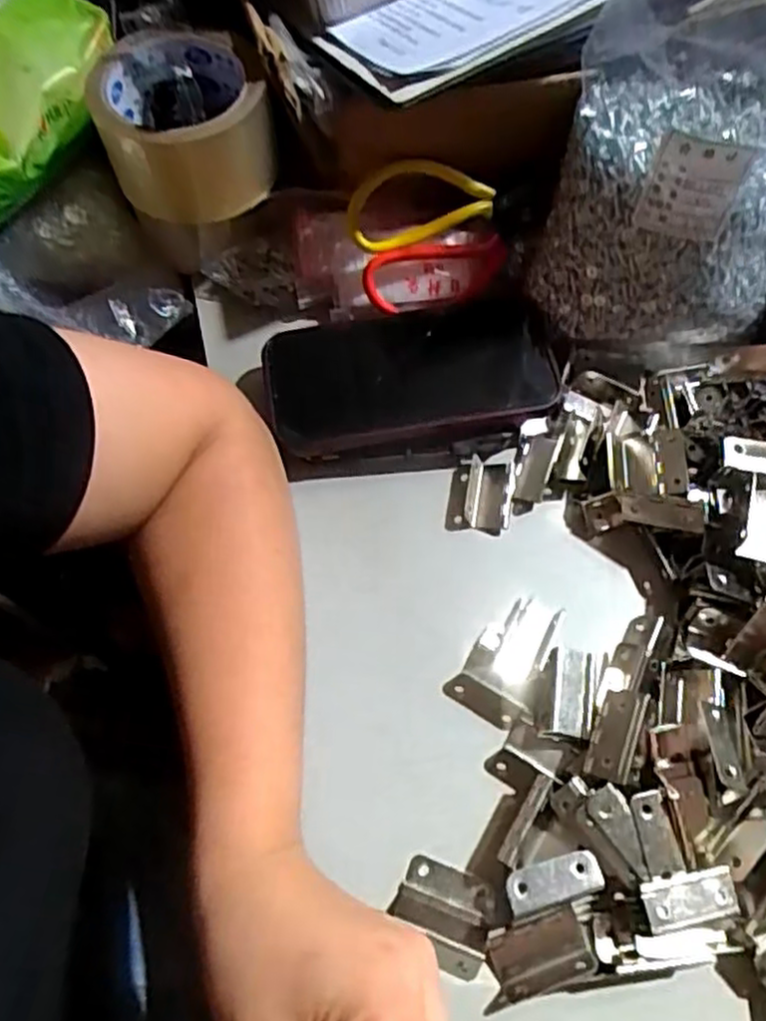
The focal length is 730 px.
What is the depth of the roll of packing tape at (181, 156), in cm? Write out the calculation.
Opposite edges: (180, 30), (180, 225)
Real size ≈ 11.1 cm
Apparent size = 225 - 30 = 195 px
Distance from the camera = focal length * real size / apparent size = 730 * 11.1 / 195 = 41.6 cm
